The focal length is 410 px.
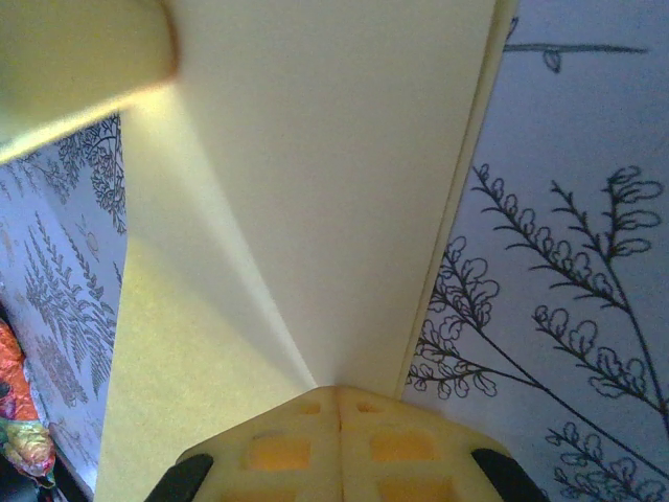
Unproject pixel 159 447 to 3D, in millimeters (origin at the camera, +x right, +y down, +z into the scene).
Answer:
(-74, 82, 168)

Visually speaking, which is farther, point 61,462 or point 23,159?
point 61,462

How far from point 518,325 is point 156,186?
0.097m

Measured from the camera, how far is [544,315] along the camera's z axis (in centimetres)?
5.9

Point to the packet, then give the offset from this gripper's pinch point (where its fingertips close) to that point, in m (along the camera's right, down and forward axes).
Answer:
(21, 418), offset (-0.239, 0.091, 0.210)

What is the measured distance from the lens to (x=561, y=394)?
0.199 ft

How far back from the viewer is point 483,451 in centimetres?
6.2

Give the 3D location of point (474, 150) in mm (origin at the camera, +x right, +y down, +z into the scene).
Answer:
(19, -14, 57)

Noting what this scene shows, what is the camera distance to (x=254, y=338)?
0.104 metres

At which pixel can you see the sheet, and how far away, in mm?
[314,188], 78 mm

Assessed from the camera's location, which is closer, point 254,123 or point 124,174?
point 254,123

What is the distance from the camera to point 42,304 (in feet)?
0.748

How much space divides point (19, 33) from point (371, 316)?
7.7cm

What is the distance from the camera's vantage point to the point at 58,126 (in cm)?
7.4

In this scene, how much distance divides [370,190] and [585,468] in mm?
55

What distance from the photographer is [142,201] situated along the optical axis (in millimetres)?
120

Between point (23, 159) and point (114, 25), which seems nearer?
point (114, 25)

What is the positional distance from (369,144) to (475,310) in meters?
0.032

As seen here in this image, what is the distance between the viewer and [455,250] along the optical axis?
0.064 m
